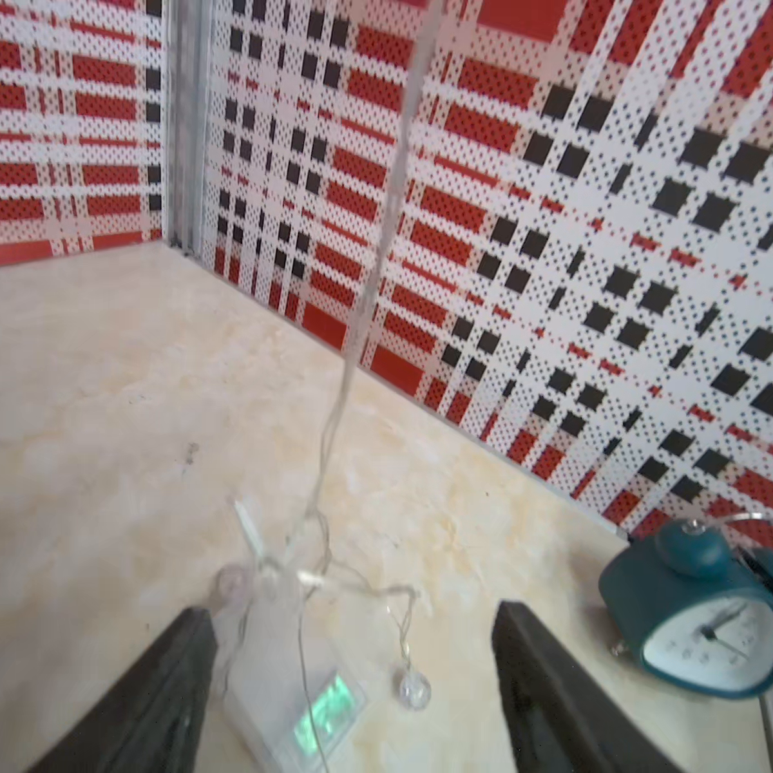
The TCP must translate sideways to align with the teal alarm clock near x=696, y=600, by 19.5 centimeters to the right.
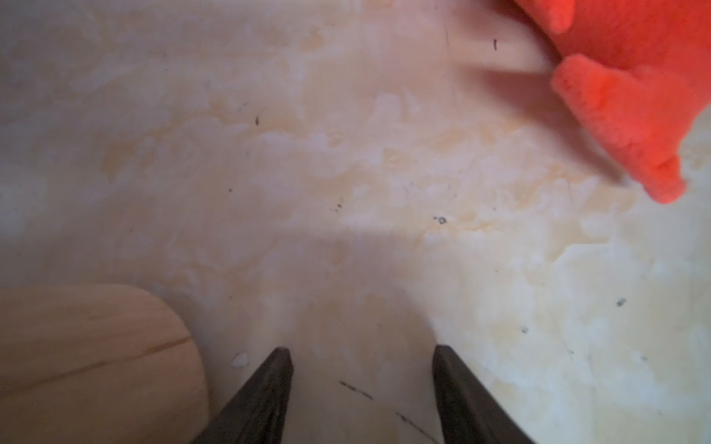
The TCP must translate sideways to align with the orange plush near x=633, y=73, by 9.8 centimeters to the right.
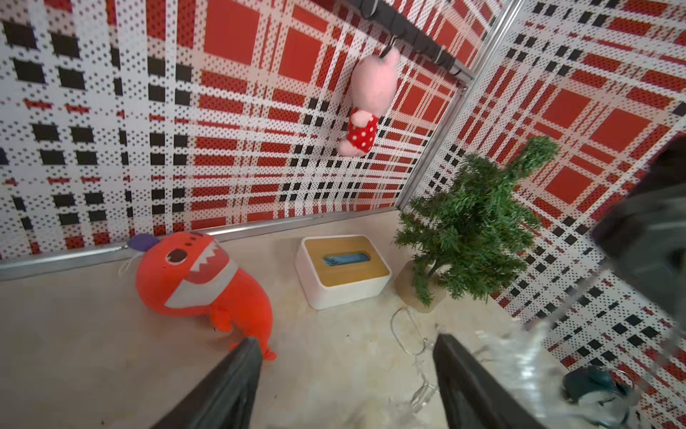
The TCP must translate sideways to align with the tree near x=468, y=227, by 23.3 centimeters to the right.
